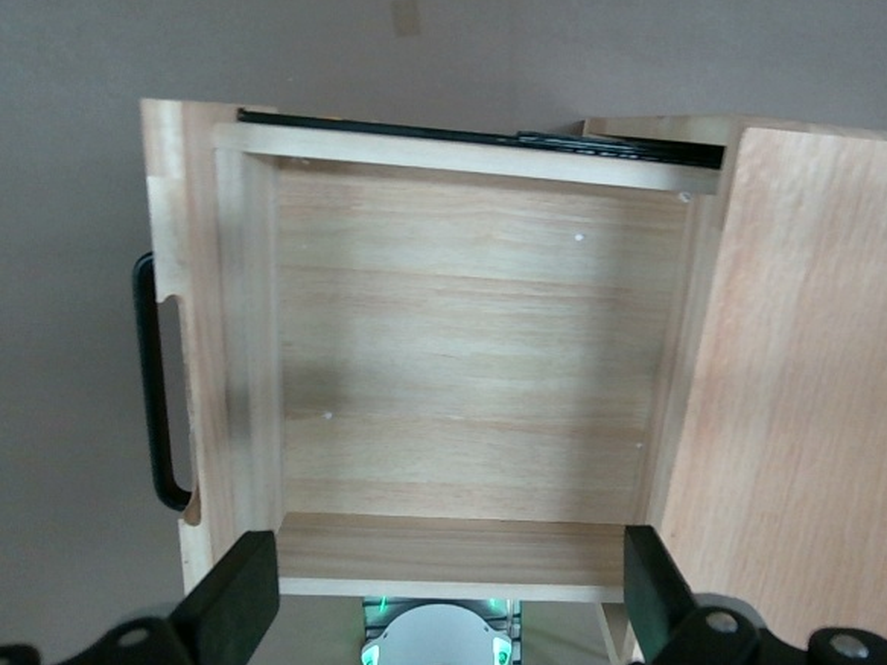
the black handle at pixel <171, 493> horizontal side vs hand:
left
approach-axis distance from the gripper tips to the black handle at pixel <171, 493>:
8 inches
